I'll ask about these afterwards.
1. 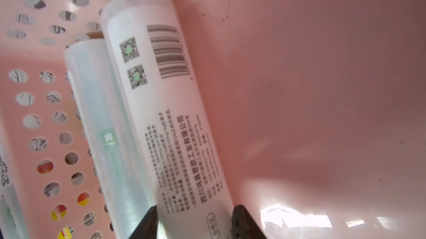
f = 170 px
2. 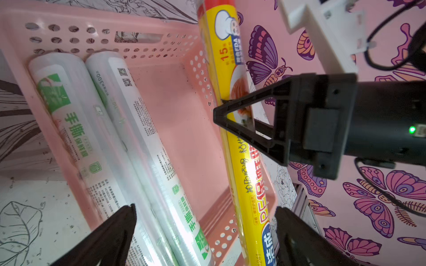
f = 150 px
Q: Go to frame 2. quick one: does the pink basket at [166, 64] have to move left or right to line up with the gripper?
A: right
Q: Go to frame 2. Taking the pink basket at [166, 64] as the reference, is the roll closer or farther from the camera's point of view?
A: closer
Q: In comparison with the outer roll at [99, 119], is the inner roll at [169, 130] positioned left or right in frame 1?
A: right
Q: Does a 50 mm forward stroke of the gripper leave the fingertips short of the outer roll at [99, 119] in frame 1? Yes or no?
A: No
